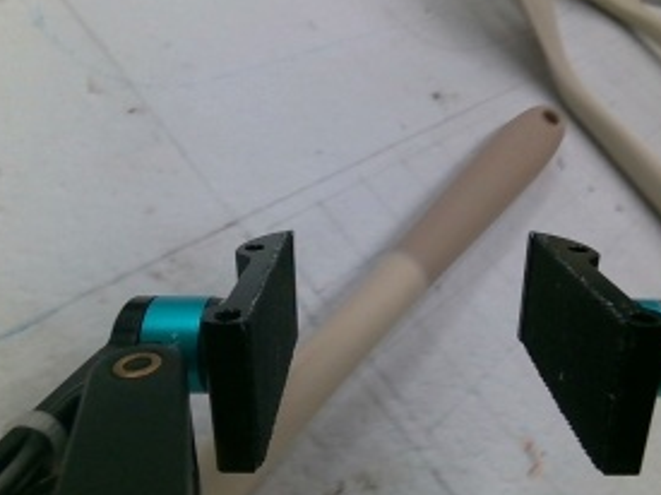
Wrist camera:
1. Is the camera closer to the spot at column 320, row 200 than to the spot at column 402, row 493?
no
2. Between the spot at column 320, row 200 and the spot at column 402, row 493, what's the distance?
around 87 millimetres
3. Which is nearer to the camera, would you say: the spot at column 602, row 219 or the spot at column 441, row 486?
the spot at column 441, row 486
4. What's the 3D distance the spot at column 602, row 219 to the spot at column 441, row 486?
around 131 millimetres
